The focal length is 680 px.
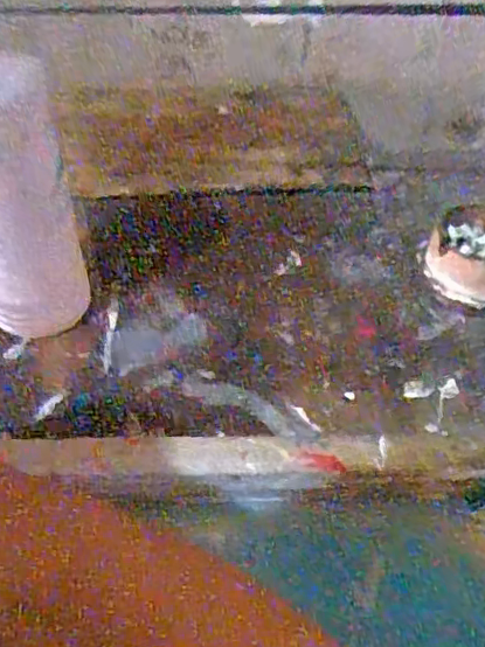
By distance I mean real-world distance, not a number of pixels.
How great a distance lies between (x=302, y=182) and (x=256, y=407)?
0.270 metres

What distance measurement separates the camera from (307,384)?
1.735 feet

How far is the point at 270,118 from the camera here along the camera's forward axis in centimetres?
81.9

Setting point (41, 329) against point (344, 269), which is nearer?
point (41, 329)

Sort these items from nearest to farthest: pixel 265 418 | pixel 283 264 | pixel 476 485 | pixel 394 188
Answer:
pixel 476 485 → pixel 265 418 → pixel 283 264 → pixel 394 188

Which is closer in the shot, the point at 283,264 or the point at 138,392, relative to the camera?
the point at 138,392

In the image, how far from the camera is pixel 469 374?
1.760 ft

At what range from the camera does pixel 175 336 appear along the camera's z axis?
0.547 meters

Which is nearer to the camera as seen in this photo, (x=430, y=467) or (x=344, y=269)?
(x=430, y=467)

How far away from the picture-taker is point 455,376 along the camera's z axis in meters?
0.535

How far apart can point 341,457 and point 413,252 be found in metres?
0.247

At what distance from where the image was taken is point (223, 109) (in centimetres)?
80.1

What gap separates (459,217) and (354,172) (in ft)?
0.422

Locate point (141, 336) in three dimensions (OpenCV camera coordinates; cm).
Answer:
(-8.1, 1.1, 54.7)

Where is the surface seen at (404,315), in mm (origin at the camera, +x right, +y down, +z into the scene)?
(138, -6, 581)

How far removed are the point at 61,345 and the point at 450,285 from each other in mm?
328

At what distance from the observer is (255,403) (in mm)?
515

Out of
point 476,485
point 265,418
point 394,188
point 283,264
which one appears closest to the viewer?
point 476,485

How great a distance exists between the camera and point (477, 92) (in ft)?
2.790

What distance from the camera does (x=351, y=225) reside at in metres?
0.657

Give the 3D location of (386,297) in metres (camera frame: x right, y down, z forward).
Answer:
(0.125, -0.023, 0.596)

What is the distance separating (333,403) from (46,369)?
0.227 meters

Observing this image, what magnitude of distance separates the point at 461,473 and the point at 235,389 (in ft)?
0.570
